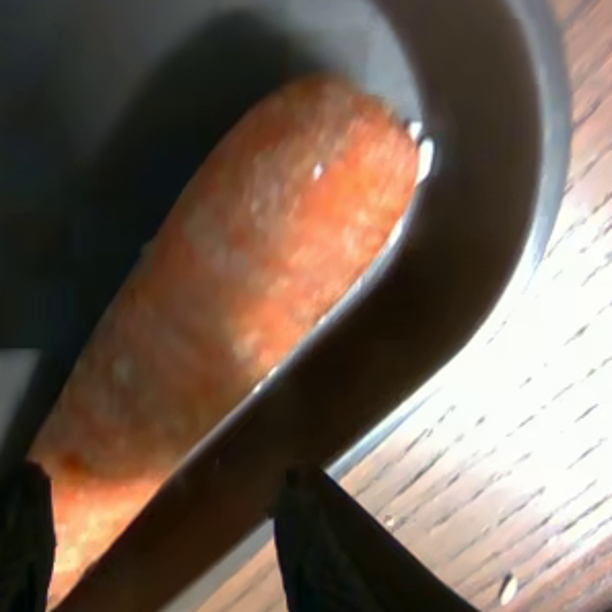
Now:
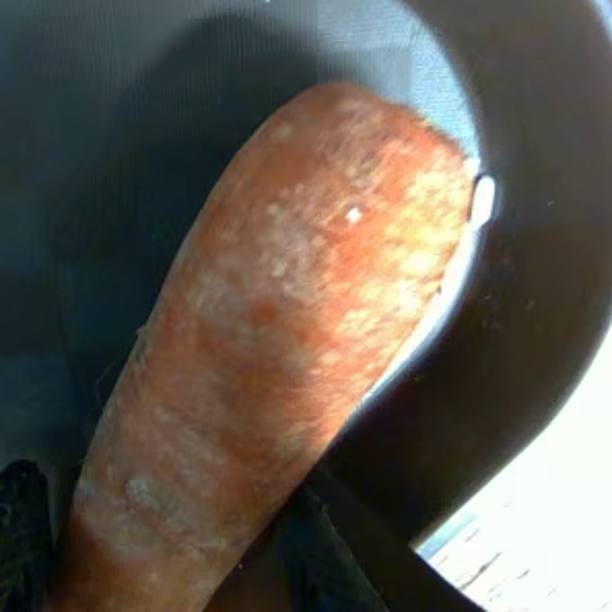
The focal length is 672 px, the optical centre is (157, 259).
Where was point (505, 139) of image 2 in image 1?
[443, 109]
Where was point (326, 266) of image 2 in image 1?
[290, 208]
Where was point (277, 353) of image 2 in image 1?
[243, 272]
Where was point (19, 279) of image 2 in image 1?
[35, 216]
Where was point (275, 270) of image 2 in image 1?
[251, 207]
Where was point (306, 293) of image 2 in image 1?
[271, 227]
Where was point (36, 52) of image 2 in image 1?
[53, 25]
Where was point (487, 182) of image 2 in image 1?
[427, 144]
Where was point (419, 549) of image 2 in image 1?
[358, 443]
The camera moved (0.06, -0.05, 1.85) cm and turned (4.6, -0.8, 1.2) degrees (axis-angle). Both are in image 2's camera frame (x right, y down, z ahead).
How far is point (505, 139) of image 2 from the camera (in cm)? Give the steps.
Same point in image 1: (443, 109)
Lens distortion: small
Corrected for the turn = (443, 109) rotated by (-4.6, 0.8, -1.2) degrees = (447, 158)
Parallax in x = 447 − 505 = -58 px
Pixels from centre = 447 − 157 = 290 px
Depth = (focal length × move right − pixels from centre × move ahead) / parallax = (672 × 0.06 − 290 × 1.85) / (-58) = (40.32 − 536.5) / (-58) = -496.18 / (-58) = 8.6 cm
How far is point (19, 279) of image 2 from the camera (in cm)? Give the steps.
Same point in image 1: (35, 216)
Lens distortion: small
Corrected for the turn = (35, 216) rotated by (-4.6, 0.8, -1.2) degrees = (45, 273)
Parallax in x = 45 − 19 = 26 px
Pixels from centre = 45 − 157 = -112 px
Depth = (focal length × move right − pixels from centre × move ahead) / parallax = (672 × 0.06 − (-112) × 1.85) / 26 = (40.32 − (-207.2)) / 26 = 247.52 / 26 = 9.5 cm
